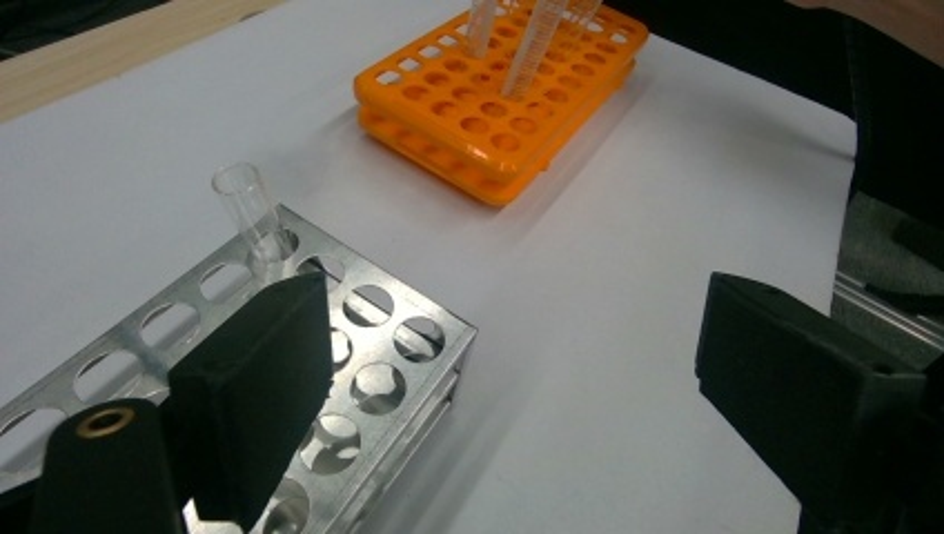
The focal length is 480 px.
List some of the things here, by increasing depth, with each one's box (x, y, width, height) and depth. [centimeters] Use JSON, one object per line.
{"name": "clear glass test tube", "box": [212, 162, 82, 101], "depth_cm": 15.9}
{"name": "silver metal test tube rack", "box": [0, 207, 476, 327], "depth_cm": 16.9}
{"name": "orange plastic test tube rack", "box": [354, 7, 294, 200], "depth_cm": 30.3}

